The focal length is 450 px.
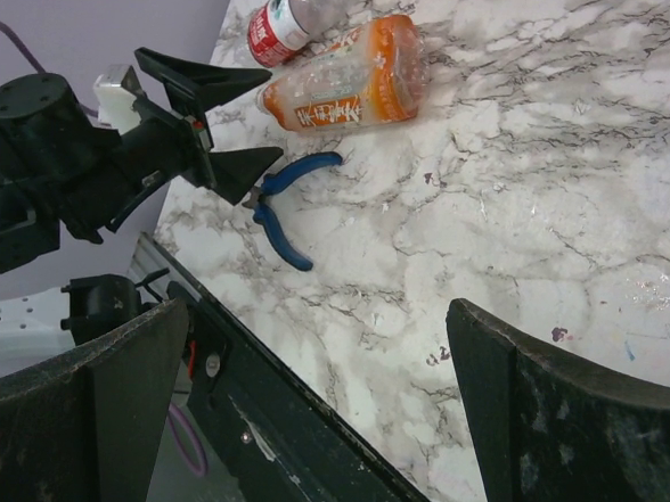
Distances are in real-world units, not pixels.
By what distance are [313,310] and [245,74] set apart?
0.23m

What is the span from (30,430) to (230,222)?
0.51 meters

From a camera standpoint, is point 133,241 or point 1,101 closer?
point 1,101

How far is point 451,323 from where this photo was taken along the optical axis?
0.14 meters

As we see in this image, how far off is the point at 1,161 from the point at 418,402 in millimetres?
350

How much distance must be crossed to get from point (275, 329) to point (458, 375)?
341 mm

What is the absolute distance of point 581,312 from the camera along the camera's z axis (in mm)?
254

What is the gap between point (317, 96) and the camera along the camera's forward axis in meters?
0.42

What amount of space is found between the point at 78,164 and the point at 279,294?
0.719 feet

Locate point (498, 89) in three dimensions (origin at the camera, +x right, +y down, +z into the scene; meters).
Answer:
(0.118, -0.117, 0.321)

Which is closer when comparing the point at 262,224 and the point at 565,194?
the point at 565,194

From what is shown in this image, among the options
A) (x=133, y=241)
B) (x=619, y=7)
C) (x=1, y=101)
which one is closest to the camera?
(x=619, y=7)

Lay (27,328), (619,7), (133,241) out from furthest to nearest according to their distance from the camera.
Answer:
(133,241) → (27,328) → (619,7)

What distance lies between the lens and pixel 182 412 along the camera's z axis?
1.851 ft

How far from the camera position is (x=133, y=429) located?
4.32 inches

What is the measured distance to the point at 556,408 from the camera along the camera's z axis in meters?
0.08

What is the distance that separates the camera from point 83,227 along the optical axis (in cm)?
37.0

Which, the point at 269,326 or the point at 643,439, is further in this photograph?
the point at 269,326

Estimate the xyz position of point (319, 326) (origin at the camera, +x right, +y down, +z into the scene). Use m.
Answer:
(-0.014, 0.069, 0.412)

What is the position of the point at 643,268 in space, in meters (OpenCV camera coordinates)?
(0.164, 0.009, 0.237)

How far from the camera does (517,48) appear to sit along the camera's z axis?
12.45 inches

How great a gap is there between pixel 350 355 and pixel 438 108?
0.21 m

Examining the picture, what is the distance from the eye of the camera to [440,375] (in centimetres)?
31.3
